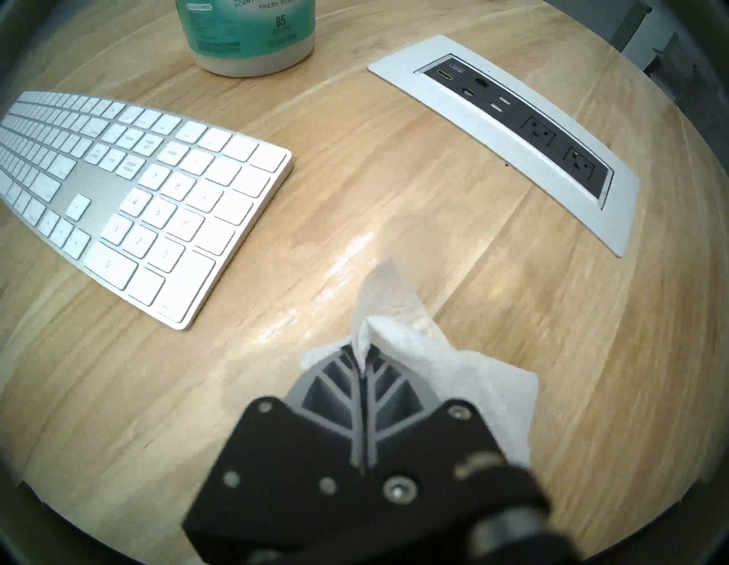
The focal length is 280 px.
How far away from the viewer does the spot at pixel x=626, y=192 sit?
19.7 centimeters.
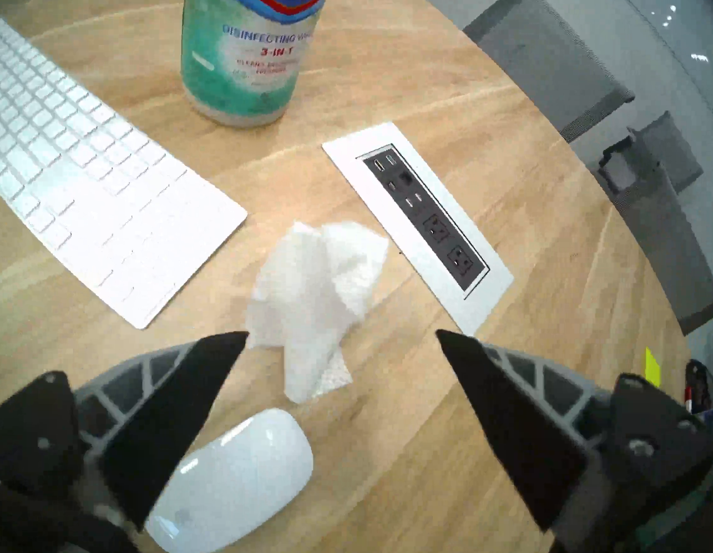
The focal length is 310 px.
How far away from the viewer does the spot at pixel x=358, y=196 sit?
30.4 centimeters.
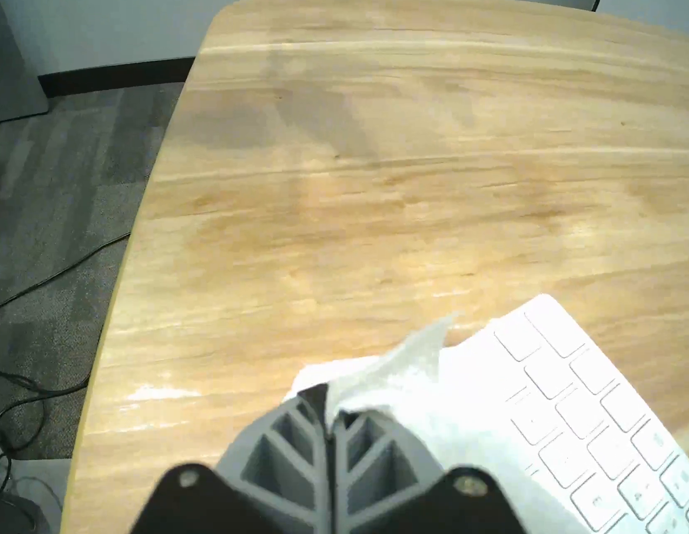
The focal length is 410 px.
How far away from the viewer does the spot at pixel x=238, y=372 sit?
15.8 centimeters.
